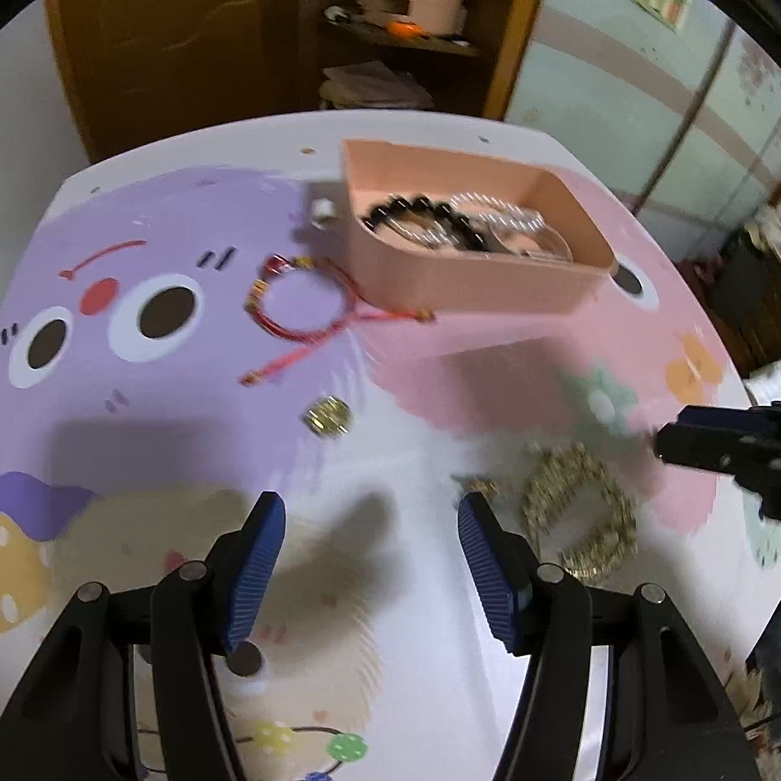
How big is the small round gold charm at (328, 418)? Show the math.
Actual size ≈ 2.0 cm
Endpoints: (314, 433), (344, 403)
Size in pixels = √((344 − 314)² + (433 − 403)²) = 42 px
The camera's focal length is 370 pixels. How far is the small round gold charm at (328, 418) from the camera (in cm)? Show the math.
Distance = focal length × actual size / size in pixels = 370 × 2.0 / 42 = 17.6 cm
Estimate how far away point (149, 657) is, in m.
0.119
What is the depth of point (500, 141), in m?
0.340
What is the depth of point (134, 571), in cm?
13.7
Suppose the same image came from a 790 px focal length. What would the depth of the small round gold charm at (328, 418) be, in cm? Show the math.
Distance = focal length × actual size / size in pixels = 790 × 2.0 / 42 = 37.6 cm
